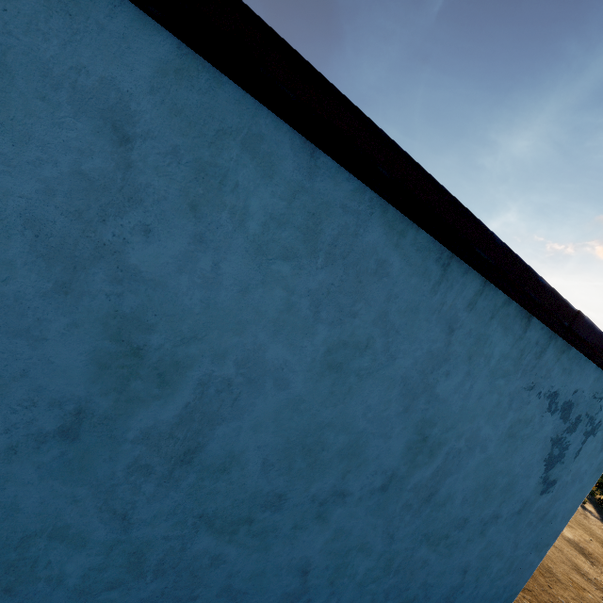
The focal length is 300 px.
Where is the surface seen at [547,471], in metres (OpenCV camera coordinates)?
(3.10, 2.14, 3.79)

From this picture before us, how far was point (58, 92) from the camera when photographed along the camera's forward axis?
1247mm

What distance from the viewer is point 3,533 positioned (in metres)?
1.68

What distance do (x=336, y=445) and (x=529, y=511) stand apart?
11.5 ft

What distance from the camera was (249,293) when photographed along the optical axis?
1776 mm

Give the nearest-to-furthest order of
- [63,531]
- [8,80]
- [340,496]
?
[8,80]
[63,531]
[340,496]

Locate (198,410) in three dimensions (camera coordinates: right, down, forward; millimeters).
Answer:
(-643, 678, 1878)

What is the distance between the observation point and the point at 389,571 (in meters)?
3.18

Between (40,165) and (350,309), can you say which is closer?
(40,165)

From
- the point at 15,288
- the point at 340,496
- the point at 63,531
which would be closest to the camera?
the point at 15,288

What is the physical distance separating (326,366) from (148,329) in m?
1.16

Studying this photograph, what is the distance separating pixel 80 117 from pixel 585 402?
17.5ft

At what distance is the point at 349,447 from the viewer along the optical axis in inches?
95.8

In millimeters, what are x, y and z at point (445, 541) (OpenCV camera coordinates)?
(1620, 2703, 3398)

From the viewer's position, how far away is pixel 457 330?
8.14 ft

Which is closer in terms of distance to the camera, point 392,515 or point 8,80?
point 8,80

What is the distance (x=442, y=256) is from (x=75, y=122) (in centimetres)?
224

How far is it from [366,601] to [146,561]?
8.23 feet

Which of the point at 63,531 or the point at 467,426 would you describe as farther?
the point at 467,426

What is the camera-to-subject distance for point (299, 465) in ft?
7.55

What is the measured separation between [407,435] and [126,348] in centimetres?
232

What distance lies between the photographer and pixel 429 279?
7.29 ft

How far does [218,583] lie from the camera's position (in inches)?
93.0
